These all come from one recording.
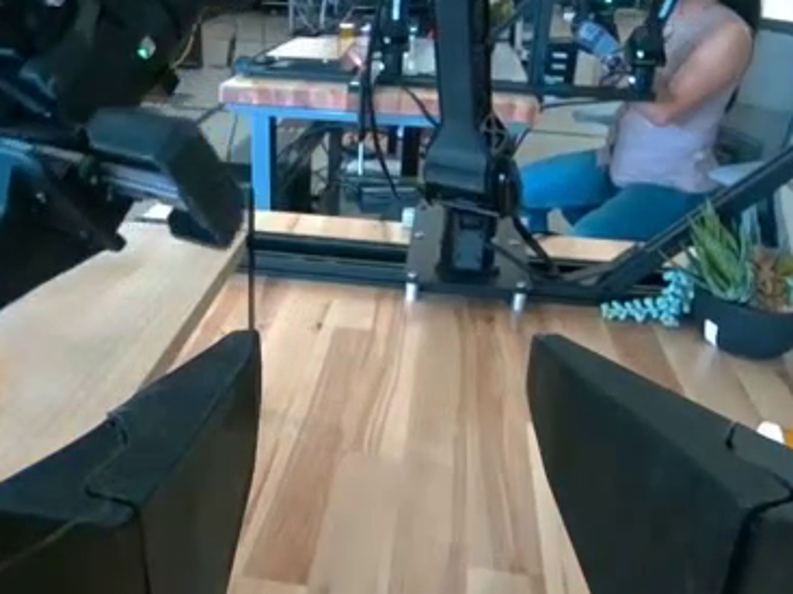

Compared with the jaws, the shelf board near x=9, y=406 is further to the left in the image.
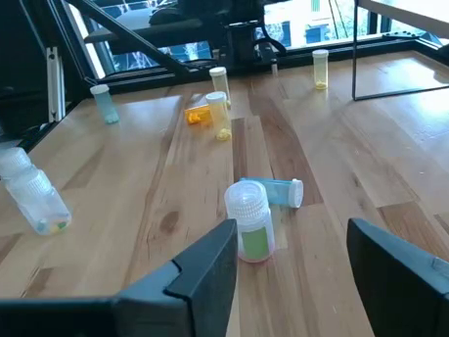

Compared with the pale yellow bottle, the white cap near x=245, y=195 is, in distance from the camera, closer.
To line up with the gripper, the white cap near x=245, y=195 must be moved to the right in this image.
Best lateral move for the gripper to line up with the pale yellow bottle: left.
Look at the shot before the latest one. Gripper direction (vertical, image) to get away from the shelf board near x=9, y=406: up.
